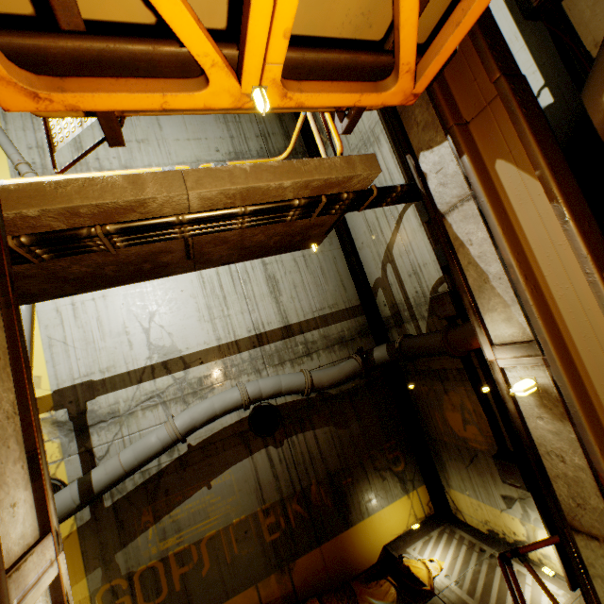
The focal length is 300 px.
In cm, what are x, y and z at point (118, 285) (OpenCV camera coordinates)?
(-241, -22, 397)

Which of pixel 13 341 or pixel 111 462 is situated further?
pixel 111 462

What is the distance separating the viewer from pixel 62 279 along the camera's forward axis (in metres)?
3.32

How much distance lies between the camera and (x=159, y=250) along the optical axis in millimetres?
3369

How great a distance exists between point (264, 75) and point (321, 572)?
31.6 feet

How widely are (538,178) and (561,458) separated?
229 centimetres

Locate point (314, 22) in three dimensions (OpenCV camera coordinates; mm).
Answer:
(77, -1682, 1815)

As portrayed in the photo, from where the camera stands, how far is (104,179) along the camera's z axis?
7.70 feet

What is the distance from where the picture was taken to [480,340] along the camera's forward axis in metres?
2.92

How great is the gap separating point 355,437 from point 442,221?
698 cm

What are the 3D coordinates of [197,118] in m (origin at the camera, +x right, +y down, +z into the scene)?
(-3.20, -5.63, 9.27)

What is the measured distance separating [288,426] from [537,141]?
7.54 m

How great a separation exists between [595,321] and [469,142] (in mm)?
1619

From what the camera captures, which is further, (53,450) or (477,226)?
(53,450)

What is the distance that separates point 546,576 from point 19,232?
9516 millimetres

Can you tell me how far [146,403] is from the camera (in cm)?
707

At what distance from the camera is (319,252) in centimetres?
940

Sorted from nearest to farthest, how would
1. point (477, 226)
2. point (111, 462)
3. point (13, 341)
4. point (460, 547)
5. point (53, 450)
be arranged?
1. point (13, 341)
2. point (477, 226)
3. point (111, 462)
4. point (53, 450)
5. point (460, 547)

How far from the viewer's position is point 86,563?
6.10 metres

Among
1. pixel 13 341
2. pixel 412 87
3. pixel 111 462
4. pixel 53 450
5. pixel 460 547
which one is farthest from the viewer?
pixel 460 547

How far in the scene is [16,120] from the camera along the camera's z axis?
25.3ft

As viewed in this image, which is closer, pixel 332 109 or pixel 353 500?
pixel 332 109

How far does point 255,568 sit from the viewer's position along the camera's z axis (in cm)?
692
